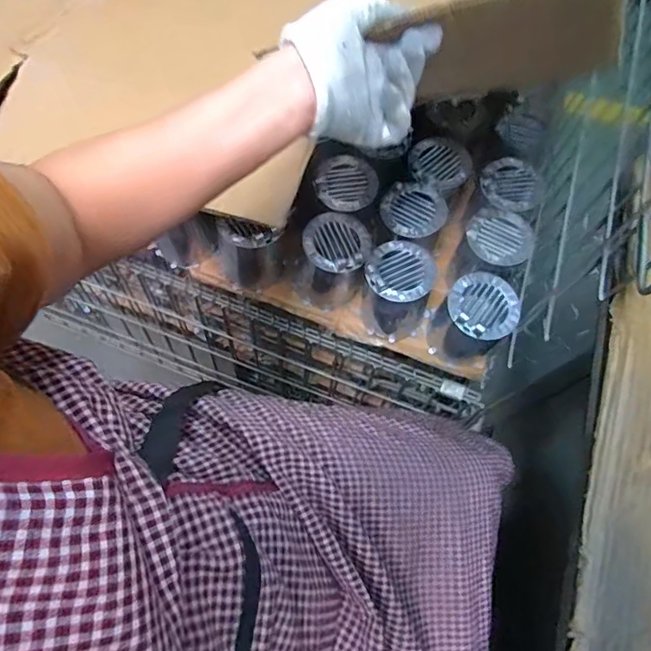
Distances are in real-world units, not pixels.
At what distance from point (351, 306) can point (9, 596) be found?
0.569m

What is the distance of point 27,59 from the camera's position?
656mm

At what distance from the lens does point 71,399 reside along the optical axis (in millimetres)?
300

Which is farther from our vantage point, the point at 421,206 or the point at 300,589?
the point at 421,206

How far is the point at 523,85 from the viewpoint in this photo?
70.0 centimetres

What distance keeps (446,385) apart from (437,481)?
0.211m

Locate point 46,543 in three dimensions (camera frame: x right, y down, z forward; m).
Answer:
(-0.099, 0.077, 0.174)

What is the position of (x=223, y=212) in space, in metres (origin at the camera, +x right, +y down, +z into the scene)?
(-0.114, -0.126, 0.547)

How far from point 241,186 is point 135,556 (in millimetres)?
415

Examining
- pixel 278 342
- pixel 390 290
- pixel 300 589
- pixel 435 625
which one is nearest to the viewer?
pixel 300 589

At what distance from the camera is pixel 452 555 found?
1.685 ft

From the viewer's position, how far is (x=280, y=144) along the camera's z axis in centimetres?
35.5

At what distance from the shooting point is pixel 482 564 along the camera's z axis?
536 millimetres

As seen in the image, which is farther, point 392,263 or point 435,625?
point 392,263

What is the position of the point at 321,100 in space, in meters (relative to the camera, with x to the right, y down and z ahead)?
(-0.003, -0.158, 0.344)

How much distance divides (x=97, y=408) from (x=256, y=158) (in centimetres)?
20.4

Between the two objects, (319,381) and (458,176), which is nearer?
(458,176)

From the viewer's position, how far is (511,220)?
2.116ft

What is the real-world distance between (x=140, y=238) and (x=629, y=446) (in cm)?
39.6

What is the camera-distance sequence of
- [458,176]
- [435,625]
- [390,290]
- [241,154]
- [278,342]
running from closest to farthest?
[241,154]
[435,625]
[390,290]
[458,176]
[278,342]

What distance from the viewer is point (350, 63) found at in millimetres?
349

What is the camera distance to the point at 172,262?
718 mm

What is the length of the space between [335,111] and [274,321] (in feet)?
1.416
